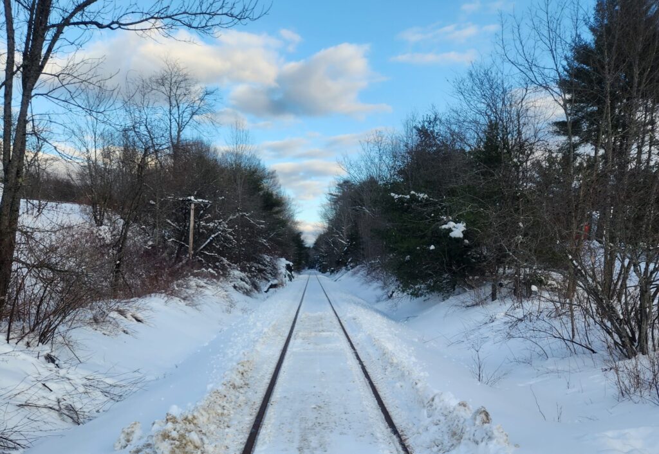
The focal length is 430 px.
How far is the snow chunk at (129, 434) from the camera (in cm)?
459.0
